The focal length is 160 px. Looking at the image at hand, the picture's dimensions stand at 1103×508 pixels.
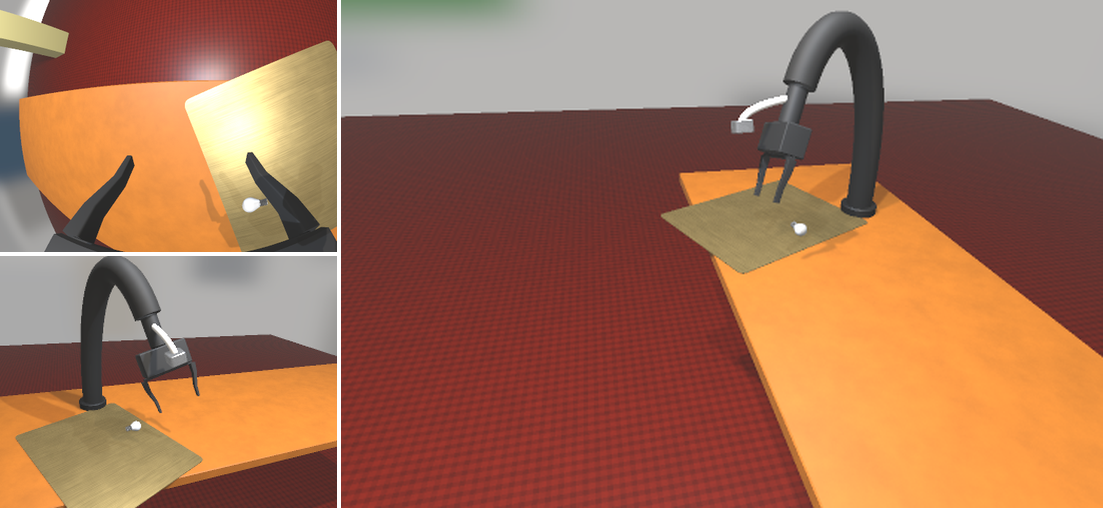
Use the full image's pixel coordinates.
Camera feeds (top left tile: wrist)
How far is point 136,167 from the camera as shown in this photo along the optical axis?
329mm

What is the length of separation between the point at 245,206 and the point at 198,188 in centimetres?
9.4

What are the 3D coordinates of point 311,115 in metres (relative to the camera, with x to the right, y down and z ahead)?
(0.235, -0.012, 0.180)

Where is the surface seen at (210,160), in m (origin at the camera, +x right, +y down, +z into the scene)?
(0.071, 0.062, 0.261)

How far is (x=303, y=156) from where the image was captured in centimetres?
19.2

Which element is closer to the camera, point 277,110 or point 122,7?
point 277,110

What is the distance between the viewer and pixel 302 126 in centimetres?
18.9

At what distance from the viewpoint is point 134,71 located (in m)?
1.330

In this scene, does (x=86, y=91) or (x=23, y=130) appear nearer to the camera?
(x=86, y=91)

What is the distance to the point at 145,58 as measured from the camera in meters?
1.273

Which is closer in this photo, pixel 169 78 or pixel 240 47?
pixel 240 47

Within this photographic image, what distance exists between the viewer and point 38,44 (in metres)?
1.400

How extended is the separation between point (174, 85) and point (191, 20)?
113.7cm

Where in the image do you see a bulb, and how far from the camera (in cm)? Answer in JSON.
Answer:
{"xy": [253, 204], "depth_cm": 21.2}

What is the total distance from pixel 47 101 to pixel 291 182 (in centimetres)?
79.1

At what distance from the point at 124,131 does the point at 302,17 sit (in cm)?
148.3

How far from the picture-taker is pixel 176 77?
117.6cm

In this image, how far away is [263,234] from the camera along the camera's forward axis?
22.8cm
